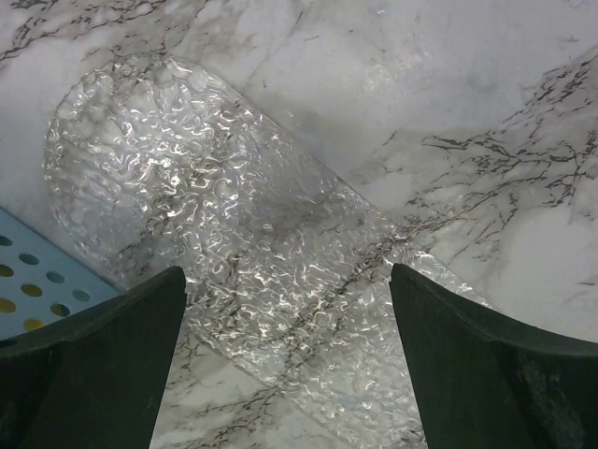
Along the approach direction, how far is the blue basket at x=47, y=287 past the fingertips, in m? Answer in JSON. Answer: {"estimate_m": 0.005}
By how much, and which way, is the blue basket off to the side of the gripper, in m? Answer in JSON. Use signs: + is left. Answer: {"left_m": 0.111}
